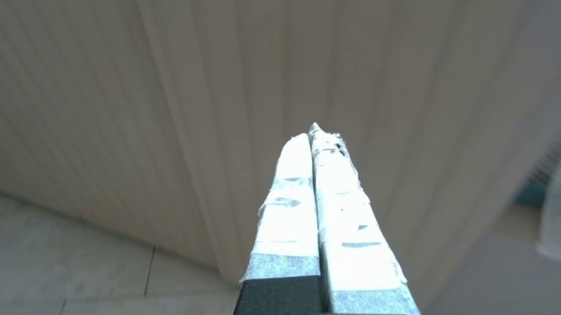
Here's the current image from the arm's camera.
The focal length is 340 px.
how far is it pixel (106, 34) to pixel (231, 275)
I need it in centimetres. Estimated: 60.6 centimeters.
how far is it pixel (239, 57) to pixel (18, 109)
I need it in centimetres. Estimated: 50.5 centimeters.
how far is it pixel (202, 207) to pixel (489, 76)
I need it in centimetres. Estimated: 50.2 centimeters.
Pixel (489, 76) — depth (centimetres)? Somewhere near 30.3 centimeters.
Pixel (231, 275) farther than pixel (239, 57) by (centimetres)? Roughly 44.7 centimeters.
Do you think pixel (202, 207) or pixel (69, 64) is closer to the camera? Pixel (69, 64) is closer.
i need the depth for pixel (106, 34)
I need it in centimetres. About 43.1 centimeters.
